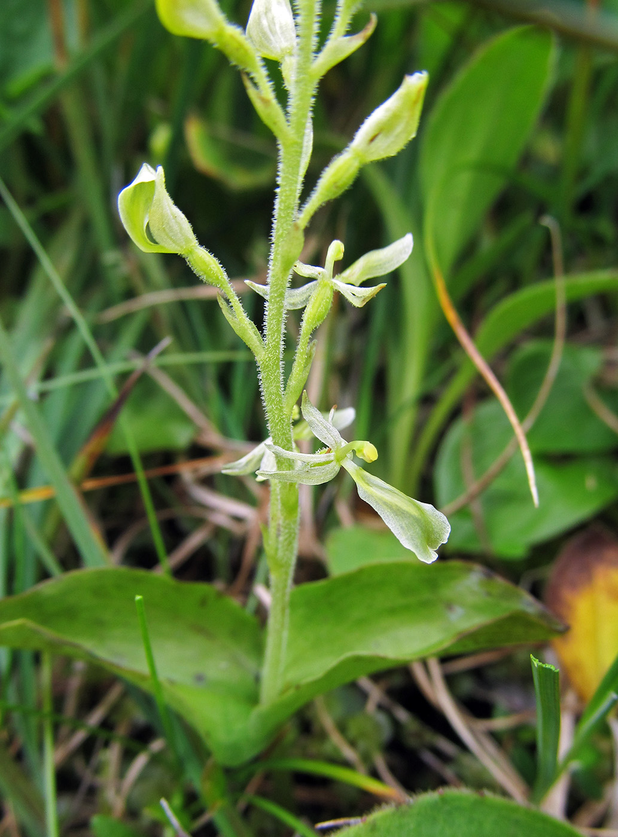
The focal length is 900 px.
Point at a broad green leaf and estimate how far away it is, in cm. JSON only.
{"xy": [402, 619], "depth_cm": 9.5}
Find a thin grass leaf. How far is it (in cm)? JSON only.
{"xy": [153, 675], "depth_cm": 8.7}
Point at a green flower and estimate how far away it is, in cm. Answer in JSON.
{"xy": [369, 488], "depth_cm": 7.9}
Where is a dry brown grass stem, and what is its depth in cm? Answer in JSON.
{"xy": [542, 389], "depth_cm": 12.5}
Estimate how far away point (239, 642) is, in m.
0.102
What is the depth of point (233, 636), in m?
0.102
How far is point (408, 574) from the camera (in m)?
0.095
